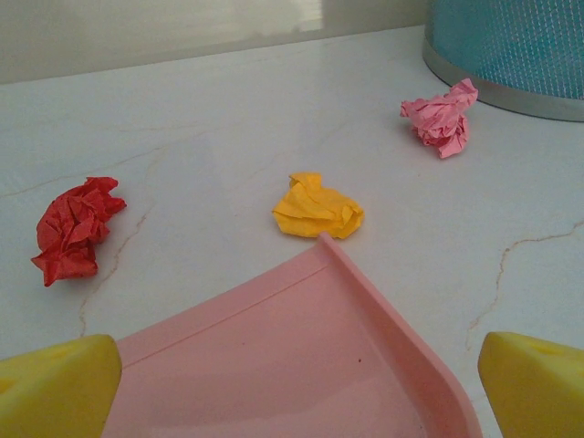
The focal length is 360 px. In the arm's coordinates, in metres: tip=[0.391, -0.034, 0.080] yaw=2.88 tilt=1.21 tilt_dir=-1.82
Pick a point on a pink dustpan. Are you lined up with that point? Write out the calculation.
Pink dustpan: at (301, 353)
Spot straight below the gripper: (308, 422)
Gap right in the image ≈ -0.002 m
Gap up in the image ≈ 0.027 m
Image right, in the arm's axes = (cos(yaw), sin(yaw)) = (cos(2.88), sin(2.88)) = (-0.966, 0.259)
Image up, in the arm's axes = (-sin(yaw), cos(yaw)) = (-0.259, -0.966)
Move = gap right * image right + gap up * image up = -0.002 * (-0.966, 0.259) + 0.027 * (-0.259, -0.966) = (-0.005, -0.027) m
Goal = tip + move = (0.391, -0.034) + (-0.005, -0.027) = (0.386, -0.061) m
Length of the move = sqrt((-0.005)^2 + (-0.027)^2) = 0.027 m
Lined up (within 0.02 m)? 0.027 >= 0.02, so no
